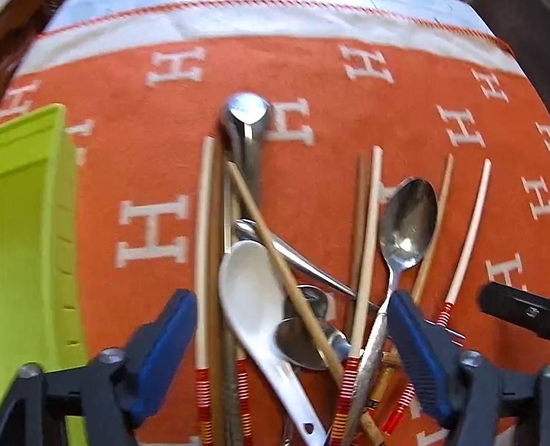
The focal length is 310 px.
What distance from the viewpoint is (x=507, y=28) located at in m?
0.581

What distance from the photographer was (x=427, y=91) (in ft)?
0.843

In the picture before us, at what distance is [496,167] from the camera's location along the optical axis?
23.5 centimetres

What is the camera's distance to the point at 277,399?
159mm

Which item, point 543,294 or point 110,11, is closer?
point 543,294

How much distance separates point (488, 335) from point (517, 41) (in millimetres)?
873

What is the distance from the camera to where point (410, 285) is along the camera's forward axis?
18.9cm

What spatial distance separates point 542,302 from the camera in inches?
4.46

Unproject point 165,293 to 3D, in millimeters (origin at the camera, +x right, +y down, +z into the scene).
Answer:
(-65, 42, 175)

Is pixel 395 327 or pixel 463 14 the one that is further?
pixel 463 14

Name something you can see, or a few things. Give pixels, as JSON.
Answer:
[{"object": "green tray", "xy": [10, 226]}]

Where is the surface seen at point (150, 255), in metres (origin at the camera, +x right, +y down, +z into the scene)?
(-0.077, 0.021, 0.181)

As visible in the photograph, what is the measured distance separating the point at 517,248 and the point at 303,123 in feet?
0.692

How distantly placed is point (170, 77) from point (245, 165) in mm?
118

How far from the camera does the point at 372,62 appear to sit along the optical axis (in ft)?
0.858

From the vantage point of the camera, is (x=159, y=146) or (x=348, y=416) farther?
(x=159, y=146)

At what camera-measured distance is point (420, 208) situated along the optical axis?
0.192 metres

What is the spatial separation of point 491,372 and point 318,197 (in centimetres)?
15.8
